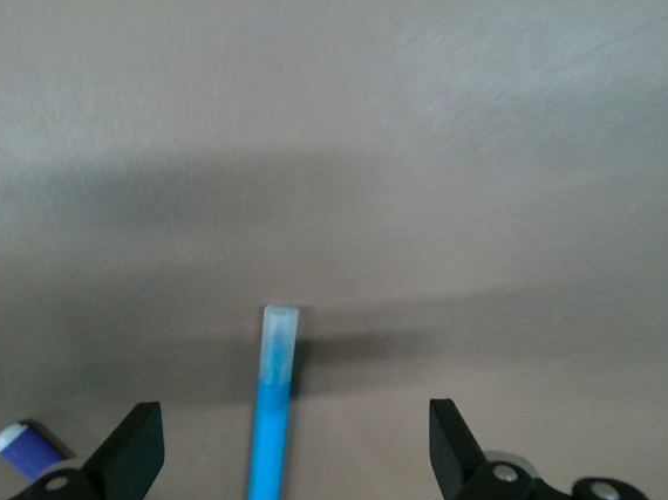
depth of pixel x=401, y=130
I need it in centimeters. 19.2
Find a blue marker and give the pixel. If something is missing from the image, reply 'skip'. x=271, y=430
